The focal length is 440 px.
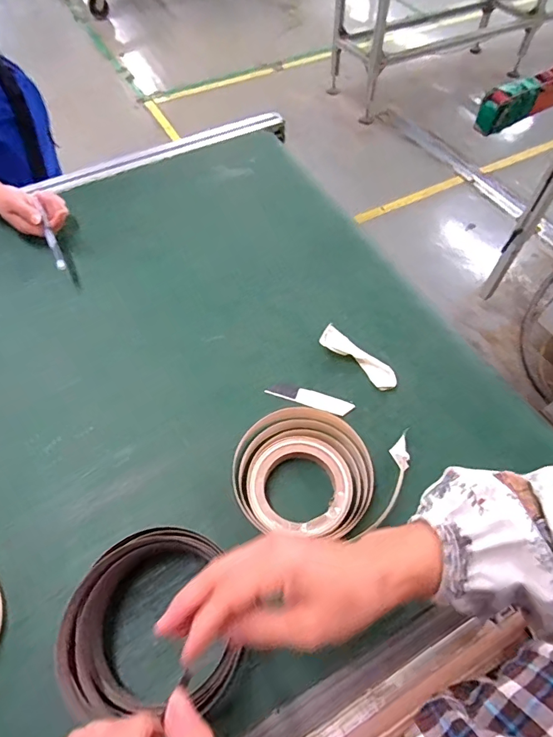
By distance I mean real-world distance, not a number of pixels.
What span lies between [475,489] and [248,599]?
174 millimetres

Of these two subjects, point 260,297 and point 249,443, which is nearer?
point 249,443

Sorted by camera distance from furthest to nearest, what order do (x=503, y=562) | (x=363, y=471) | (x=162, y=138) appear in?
(x=162, y=138) → (x=363, y=471) → (x=503, y=562)

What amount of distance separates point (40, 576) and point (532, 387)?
173.4 cm

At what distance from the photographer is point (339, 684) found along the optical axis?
1.282 feet

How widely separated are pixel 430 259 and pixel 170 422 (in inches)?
71.35

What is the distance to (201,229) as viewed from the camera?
69.3cm

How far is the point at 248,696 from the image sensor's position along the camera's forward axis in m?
0.379

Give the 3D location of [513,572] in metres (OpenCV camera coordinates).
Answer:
(0.149, 0.128, 0.278)

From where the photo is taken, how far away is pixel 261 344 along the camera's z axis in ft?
1.891

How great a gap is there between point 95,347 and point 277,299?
25.0cm

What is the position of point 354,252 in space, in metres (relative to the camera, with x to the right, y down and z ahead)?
(0.116, -0.174, 0.659)

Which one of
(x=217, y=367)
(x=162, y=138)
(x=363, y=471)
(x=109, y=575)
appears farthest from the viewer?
(x=162, y=138)

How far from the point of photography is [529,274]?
1.988 meters

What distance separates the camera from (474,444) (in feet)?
1.622

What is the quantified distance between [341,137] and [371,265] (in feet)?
6.975

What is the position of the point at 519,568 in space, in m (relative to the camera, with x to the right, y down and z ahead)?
(0.154, 0.126, 0.279)

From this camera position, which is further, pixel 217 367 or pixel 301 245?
pixel 301 245

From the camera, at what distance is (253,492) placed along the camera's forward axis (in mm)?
462

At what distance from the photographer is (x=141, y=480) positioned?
49.7cm

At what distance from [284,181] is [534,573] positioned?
652 mm

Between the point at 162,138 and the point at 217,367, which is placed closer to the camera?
the point at 217,367

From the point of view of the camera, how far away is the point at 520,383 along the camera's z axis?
168.6 centimetres
